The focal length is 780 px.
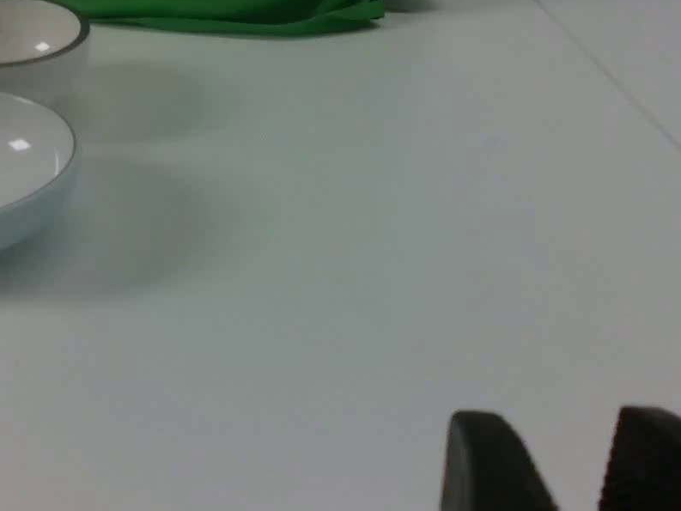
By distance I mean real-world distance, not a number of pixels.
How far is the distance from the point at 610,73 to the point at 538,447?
409 millimetres

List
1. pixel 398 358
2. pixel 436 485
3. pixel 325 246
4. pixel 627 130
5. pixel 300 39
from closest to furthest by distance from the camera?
1. pixel 436 485
2. pixel 398 358
3. pixel 325 246
4. pixel 627 130
5. pixel 300 39

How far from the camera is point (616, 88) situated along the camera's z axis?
1.973 ft

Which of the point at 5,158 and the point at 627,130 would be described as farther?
the point at 627,130

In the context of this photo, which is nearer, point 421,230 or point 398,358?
point 398,358

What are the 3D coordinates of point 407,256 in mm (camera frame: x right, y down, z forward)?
(34, 0, 400)

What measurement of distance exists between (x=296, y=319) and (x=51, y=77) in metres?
0.210

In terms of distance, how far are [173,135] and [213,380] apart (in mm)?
215

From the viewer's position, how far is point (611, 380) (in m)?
0.342

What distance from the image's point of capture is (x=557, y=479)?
0.293 meters

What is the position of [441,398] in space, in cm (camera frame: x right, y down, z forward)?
(4.1, 5.8, 32.1)

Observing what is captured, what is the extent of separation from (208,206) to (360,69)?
22.5cm

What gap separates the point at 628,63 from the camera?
2.114 feet

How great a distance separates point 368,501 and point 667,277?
0.217 meters

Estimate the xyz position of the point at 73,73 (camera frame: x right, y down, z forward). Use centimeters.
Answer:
(-15.6, -10.7, 44.7)

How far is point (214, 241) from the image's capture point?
39.3 centimetres

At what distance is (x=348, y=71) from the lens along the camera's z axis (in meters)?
0.587

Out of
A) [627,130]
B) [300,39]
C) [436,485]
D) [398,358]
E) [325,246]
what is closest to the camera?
[436,485]

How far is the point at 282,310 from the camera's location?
1.161ft

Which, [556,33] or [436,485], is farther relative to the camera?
[556,33]

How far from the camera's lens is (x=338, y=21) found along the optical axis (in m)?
0.646

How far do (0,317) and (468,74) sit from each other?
1.312 ft

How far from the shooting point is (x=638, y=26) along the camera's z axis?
0.724 metres
